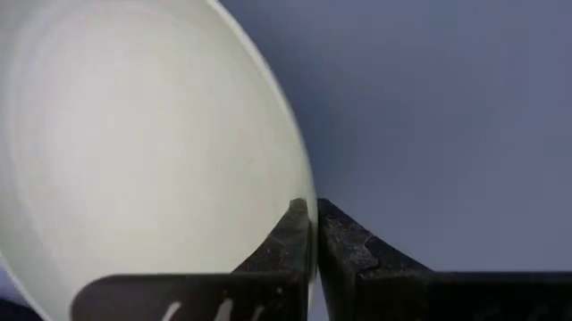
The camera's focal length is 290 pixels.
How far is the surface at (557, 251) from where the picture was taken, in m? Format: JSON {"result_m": 0.139}
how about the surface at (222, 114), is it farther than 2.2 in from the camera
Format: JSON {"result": true}
